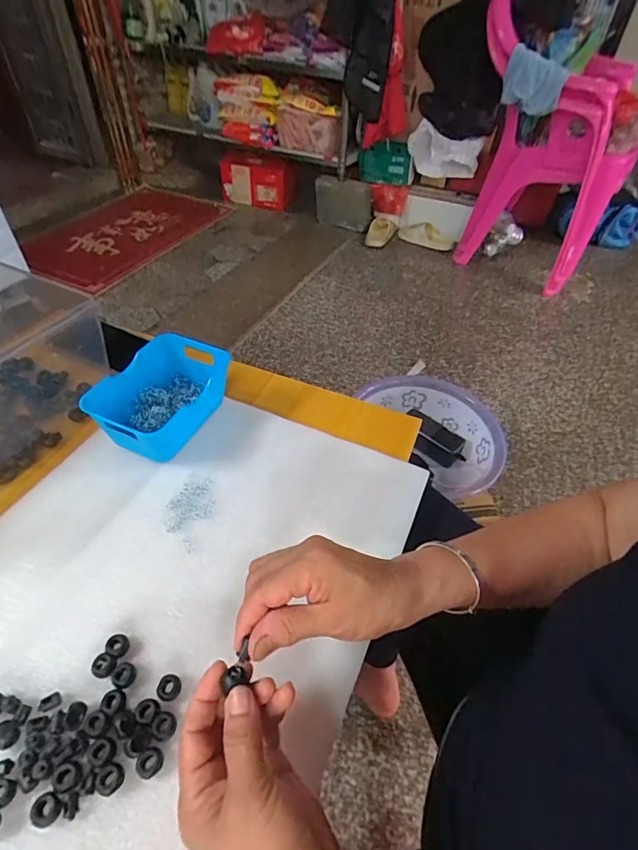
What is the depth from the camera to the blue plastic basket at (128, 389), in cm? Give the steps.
Edge pixels: (211, 345), (115, 444)
Actual size across the line of sight: about 15.9 cm
Size in pixels = sqrt((211 - 115)^2 + (444 - 345)^2) = 138 px
Focal length: about 450 px
Depth = focal length * actual size / size in pixels = 450 * 15.9 / 138 = 51.8 cm
